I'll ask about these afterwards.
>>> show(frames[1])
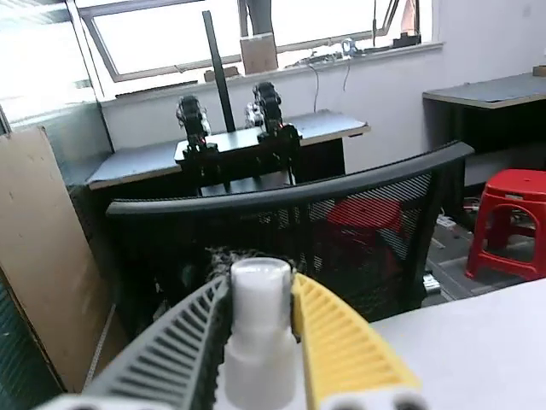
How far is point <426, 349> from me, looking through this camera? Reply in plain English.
Depth: 1.5 feet.
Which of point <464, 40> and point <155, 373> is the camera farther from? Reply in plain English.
My answer is point <464, 40>.
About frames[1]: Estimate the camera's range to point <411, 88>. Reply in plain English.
Around 7.3 feet.
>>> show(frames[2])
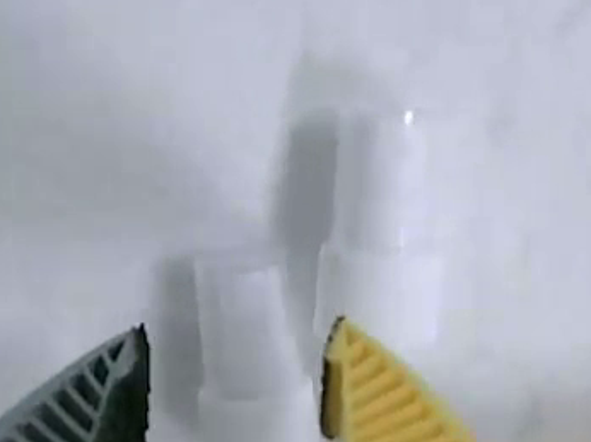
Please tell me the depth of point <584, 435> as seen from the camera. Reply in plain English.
Around 0.5 feet.
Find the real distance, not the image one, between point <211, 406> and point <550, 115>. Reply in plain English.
Just about 0.3 feet.
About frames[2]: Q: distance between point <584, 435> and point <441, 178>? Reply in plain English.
Approximately 0.2 feet.
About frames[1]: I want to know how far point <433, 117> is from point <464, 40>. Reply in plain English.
About 1.5 feet, straight-line.
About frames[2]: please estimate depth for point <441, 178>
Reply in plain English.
Maybe 0.5 feet.
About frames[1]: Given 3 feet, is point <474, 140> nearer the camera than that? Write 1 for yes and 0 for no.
0
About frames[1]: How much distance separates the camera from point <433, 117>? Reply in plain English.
Its depth is about 7.5 feet.
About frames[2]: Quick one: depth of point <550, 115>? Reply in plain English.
Roughly 0.5 feet.
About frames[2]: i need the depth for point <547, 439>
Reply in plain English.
It's about 0.5 feet away.
